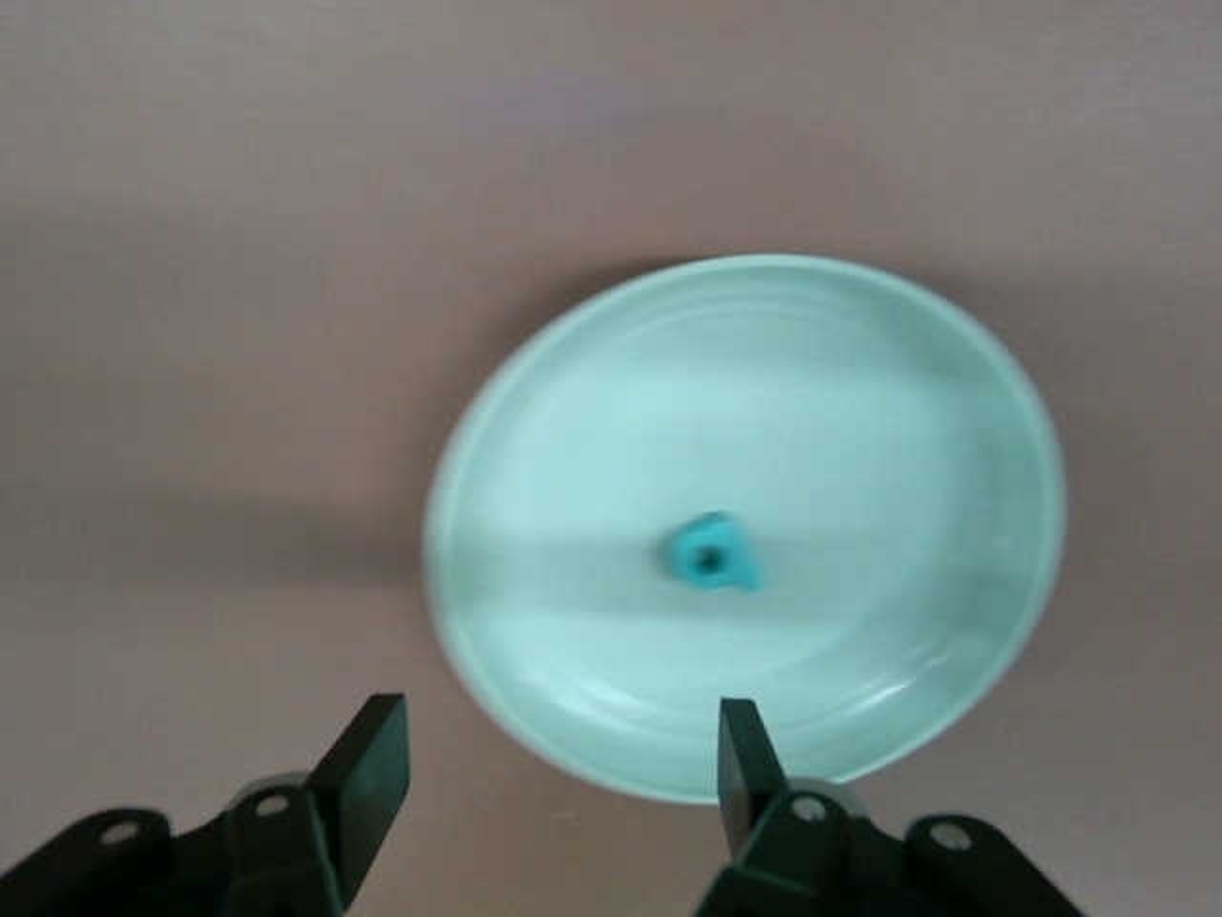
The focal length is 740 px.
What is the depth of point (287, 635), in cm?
27.3
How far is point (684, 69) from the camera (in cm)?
20.3
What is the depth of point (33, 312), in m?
0.23
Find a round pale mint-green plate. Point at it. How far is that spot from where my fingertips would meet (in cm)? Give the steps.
Where the fingertips would meet: at (567, 730), depth ≈ 16.4 cm
Round pale mint-green plate: at (812, 400), depth ≈ 23.5 cm
Forward = object depth - fingertip depth = 23.5 - 16.4 = 7.1 cm
Right of the fingertips ≈ 7.3 cm
Down from the fingertips ≈ -7.9 cm
Distance = √(forward² + right² + down²) = √(7.1² + 7.3² + (-7.9)²) = 12.9 cm
